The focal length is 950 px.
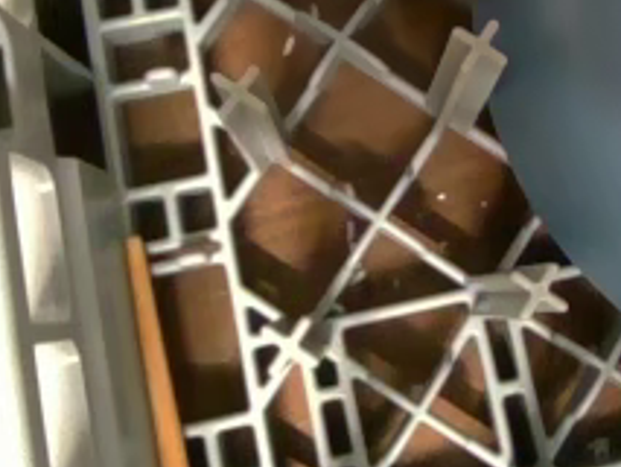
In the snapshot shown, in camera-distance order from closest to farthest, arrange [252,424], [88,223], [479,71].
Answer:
[479,71], [88,223], [252,424]

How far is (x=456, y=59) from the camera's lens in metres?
0.214

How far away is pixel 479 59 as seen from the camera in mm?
200

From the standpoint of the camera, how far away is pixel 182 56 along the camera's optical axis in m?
0.289

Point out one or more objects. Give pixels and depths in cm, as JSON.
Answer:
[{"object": "wooden stick", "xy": [164, 445], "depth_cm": 26.6}]

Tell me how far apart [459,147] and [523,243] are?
3.6 centimetres

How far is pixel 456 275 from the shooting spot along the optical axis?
10.61 inches

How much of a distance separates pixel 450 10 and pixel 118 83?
0.103 m

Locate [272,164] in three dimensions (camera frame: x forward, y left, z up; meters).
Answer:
(0.286, 0.010, 0.021)

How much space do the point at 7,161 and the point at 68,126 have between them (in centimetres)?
7.4

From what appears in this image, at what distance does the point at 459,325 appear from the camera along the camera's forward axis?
27.4 cm

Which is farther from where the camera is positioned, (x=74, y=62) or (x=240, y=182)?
(x=240, y=182)

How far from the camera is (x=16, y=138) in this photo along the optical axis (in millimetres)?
211

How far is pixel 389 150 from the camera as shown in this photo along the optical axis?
28.5 cm

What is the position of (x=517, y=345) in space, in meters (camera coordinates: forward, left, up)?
(0.266, -0.059, -0.031)

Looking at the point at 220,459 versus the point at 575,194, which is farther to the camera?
the point at 220,459

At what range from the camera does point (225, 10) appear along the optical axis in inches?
11.03

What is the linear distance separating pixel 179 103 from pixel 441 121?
0.264ft
